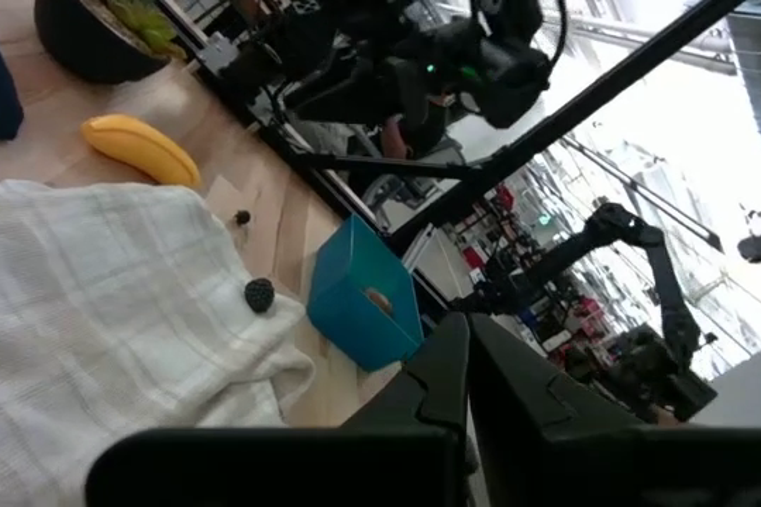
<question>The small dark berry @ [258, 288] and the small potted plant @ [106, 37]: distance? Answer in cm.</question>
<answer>24.9 centimeters</answer>
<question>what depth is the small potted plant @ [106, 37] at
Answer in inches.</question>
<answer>14.9 inches</answer>
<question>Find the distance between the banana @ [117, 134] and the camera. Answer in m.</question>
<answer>0.357 meters</answer>
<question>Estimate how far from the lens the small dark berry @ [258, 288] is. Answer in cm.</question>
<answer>36.2 centimeters</answer>
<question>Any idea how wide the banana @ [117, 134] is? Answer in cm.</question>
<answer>3.6 centimeters</answer>
